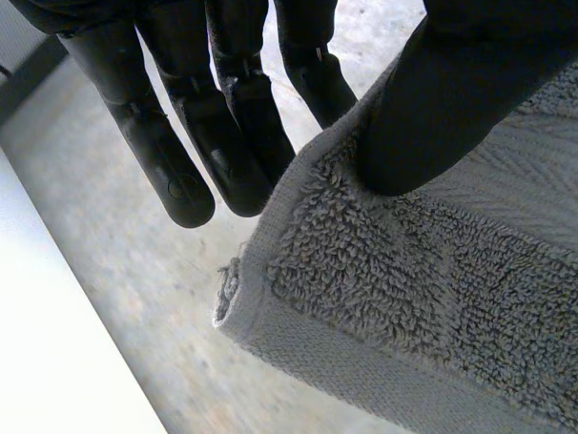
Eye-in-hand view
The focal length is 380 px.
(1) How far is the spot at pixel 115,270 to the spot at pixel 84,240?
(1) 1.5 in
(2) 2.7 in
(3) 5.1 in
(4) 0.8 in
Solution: 3
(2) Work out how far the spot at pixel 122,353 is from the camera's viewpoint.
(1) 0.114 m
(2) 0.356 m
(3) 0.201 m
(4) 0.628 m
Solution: 4
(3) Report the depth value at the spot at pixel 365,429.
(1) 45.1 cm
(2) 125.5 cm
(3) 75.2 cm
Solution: 1
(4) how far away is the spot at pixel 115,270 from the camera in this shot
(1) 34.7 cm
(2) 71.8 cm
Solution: 2
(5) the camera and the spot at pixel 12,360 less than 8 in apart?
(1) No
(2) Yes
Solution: 1
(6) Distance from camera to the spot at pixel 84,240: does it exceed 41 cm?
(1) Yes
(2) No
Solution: 1
